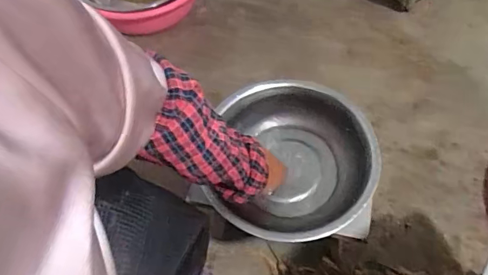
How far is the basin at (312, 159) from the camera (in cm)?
71.0
